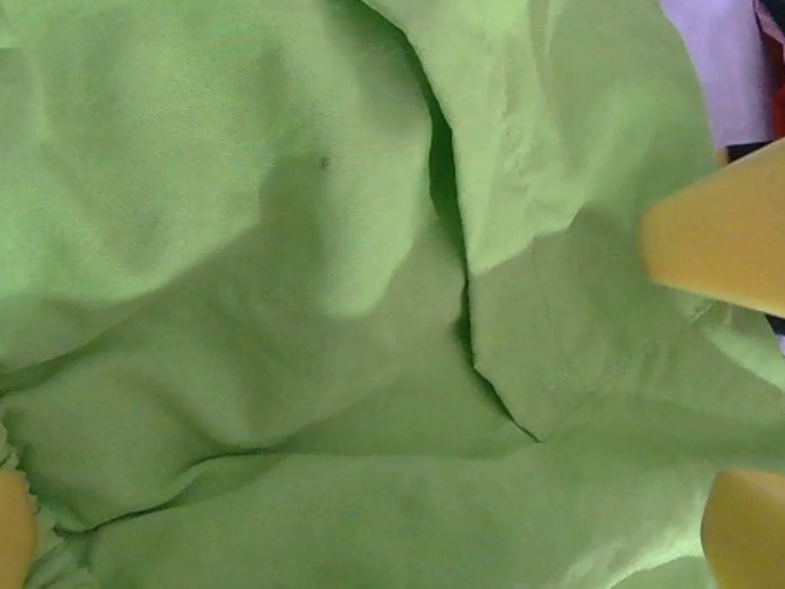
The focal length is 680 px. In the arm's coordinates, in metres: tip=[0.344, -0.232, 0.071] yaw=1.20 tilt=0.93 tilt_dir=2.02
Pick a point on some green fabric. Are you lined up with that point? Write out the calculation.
Green fabric: at (246, 157)
Spot straight below the gripper: (266, 487)
Gap right in the image ≈ -0.009 m
Gap up in the image ≈ 0.052 m
Image right, in the arm's axes = (cos(yaw), sin(yaw)) = (cos(1.20), sin(1.20)) = (0.362, 0.932)
Image up, in the arm's axes = (-sin(yaw), cos(yaw)) = (-0.932, 0.362)
Move = gap right × image right + gap up × image up = -0.009 × (0.362, 0.932) + 0.052 × (-0.932, 0.362) = (-0.052, 0.010) m
Target = tip + move = (0.344, -0.232) + (-0.052, 0.010) = (0.292, -0.222) m
Length of the move = √((-0.052)² + 0.010²) = 0.053 m
Lined up (within 0.02 m)? 0.053 ≥ 0.02, so no
